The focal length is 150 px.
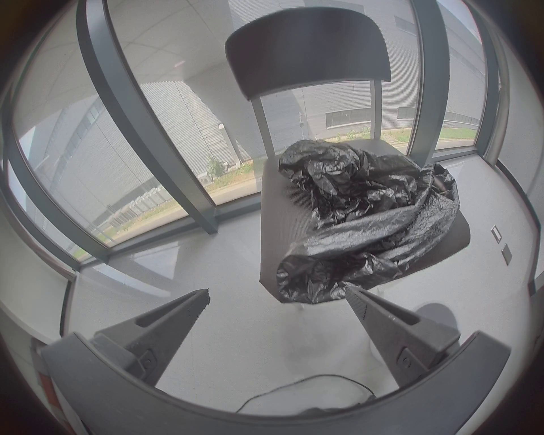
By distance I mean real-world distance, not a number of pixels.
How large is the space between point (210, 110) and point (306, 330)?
0.968m

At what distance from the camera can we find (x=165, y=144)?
525mm

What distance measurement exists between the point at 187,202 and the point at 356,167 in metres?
0.705

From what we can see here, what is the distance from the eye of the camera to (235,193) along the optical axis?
0.876m

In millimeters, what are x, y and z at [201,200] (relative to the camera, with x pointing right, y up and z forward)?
(-391, 102, 758)

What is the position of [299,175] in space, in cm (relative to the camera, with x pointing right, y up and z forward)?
(4.3, 6.8, 22.4)

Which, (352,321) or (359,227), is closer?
(359,227)

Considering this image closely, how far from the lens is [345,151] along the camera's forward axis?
190mm

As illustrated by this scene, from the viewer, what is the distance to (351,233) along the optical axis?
139 mm

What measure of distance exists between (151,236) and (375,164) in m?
1.306

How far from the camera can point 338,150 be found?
0.192m

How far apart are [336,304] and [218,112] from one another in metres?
0.928

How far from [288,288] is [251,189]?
78.7 cm

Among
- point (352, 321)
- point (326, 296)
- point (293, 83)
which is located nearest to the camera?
point (326, 296)

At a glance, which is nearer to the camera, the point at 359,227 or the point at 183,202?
the point at 359,227

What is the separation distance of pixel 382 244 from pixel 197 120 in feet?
2.475

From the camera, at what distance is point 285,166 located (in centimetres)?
24.4

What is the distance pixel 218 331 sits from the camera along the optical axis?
51.4 centimetres

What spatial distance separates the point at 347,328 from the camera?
1.389 ft

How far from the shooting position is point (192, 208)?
0.684 meters

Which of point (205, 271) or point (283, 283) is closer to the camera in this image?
point (283, 283)

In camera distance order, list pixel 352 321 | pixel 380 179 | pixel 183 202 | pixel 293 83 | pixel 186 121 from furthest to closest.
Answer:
pixel 183 202 → pixel 186 121 → pixel 352 321 → pixel 293 83 → pixel 380 179

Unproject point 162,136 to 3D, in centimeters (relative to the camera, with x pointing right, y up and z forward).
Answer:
(-48.6, 36.3, 50.5)
